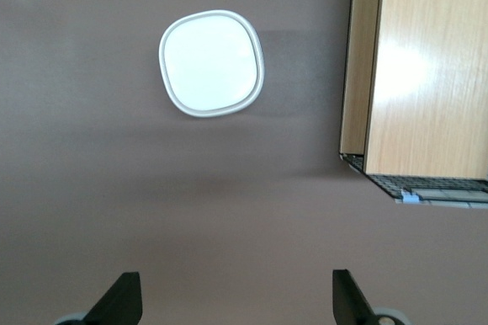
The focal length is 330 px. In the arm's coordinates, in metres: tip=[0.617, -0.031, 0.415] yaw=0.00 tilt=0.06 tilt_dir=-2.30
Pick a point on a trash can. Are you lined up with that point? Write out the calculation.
Trash can: at (211, 62)
Where the gripper would land: (264, 145)
Gap right in the image: about -0.061 m
Gap up in the image: about 0.126 m
Image right, in the arm's axes = (cos(yaw), sin(yaw)) = (cos(0.00), sin(0.00)) = (1.000, 0.000)
Image up, in the arm's axes = (-sin(yaw), cos(yaw)) = (0.000, 1.000)
Move = gap right * image right + gap up * image up = -0.061 * (1.000, 0.000) + 0.126 * (0.000, 1.000) = (-0.061, 0.126) m
Target = tip + move = (0.617, -0.031) + (-0.061, 0.126) = (0.556, 0.095) m
Length of the move = sqrt((-0.061)^2 + 0.126^2) = 0.140 m
Lined up (within 0.02 m)? 0.140 >= 0.02, so no
